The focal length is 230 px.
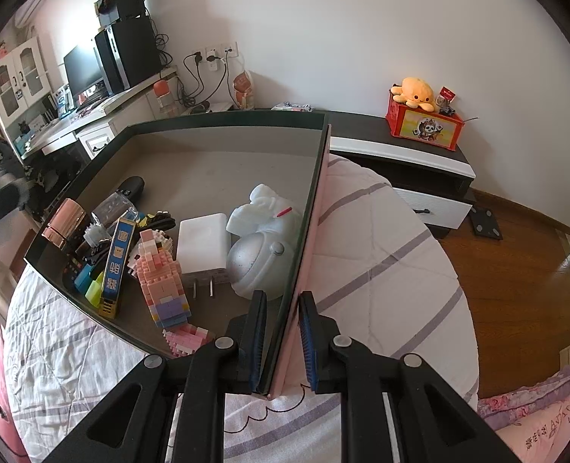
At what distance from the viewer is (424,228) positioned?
0.596 ft

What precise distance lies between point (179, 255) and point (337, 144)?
81.2 cm

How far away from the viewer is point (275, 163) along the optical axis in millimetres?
245

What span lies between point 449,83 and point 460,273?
0.922m

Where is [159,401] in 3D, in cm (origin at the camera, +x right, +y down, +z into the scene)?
(-3.8, 5.1, 4.9)

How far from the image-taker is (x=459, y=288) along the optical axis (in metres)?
0.145

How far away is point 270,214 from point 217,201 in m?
0.095

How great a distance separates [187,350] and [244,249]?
0.070 m

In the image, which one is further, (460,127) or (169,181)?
(460,127)

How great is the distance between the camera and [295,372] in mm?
123

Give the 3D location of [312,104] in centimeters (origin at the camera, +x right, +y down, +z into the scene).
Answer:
(13.6, -63.1, 103.7)

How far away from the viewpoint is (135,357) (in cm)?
12.8

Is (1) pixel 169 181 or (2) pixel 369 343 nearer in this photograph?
(2) pixel 369 343

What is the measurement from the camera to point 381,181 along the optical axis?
223 millimetres

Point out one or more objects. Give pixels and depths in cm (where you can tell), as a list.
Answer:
- orange plush octopus (416, 91): 69.3 cm
- black speaker (127, 52)
- monitor (82, 69)
- red box (423, 122): 76.9 cm
- bed (380, 254): 16.9 cm

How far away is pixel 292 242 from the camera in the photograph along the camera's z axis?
13.2cm

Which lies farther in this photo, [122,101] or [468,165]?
[468,165]

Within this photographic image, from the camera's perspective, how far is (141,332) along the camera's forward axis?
13.6cm
